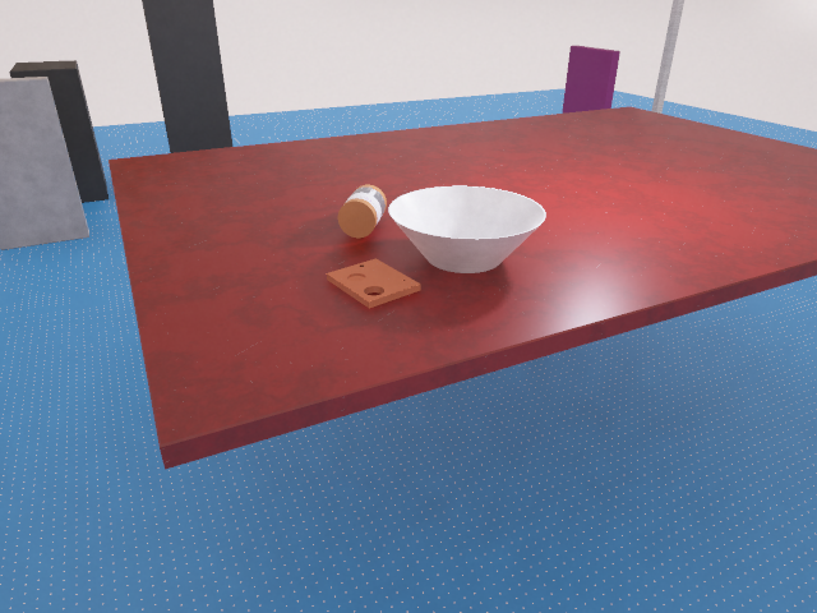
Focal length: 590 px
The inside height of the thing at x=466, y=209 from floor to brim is 0.073 meters.
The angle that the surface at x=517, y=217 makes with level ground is 53°.
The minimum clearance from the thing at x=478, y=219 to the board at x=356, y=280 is 0.046 meters.
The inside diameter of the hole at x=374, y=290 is 0.028 meters.
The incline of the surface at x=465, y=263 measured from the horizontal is 52°.
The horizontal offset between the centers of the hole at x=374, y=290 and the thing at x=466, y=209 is 0.186 meters.
